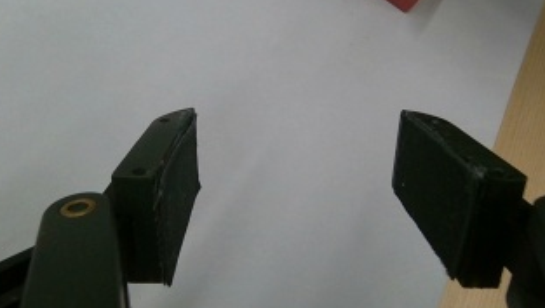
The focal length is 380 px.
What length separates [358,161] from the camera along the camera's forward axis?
20.1 centimetres

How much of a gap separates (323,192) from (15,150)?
142 mm

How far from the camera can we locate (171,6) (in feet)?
0.67

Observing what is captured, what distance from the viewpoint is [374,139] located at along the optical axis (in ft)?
0.69

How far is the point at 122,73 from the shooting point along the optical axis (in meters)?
0.18

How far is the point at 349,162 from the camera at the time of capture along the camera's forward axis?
7.86 inches

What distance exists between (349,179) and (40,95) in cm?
15.5

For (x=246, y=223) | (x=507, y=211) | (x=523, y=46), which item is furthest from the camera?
(x=523, y=46)

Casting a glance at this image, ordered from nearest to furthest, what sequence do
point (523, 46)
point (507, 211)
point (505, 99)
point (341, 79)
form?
point (507, 211)
point (341, 79)
point (505, 99)
point (523, 46)

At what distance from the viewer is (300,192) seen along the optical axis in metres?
0.19

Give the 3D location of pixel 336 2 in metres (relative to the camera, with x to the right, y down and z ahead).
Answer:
(0.041, -0.097, 0.237)

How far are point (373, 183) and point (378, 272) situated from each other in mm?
44

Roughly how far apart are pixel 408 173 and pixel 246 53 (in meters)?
0.13

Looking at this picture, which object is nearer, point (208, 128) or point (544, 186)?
point (208, 128)

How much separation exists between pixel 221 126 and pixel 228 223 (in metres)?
0.05

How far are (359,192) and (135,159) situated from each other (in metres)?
0.14

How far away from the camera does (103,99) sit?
0.580 feet

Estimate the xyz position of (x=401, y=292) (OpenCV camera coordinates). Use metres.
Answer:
(0.060, 0.065, 0.183)

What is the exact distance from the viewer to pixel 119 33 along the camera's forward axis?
0.19 metres

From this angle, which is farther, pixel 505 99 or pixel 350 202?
pixel 505 99

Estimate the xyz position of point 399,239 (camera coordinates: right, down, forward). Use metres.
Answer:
(0.063, 0.042, 0.192)

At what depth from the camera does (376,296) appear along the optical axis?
18.0 centimetres

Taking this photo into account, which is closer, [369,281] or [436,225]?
[436,225]
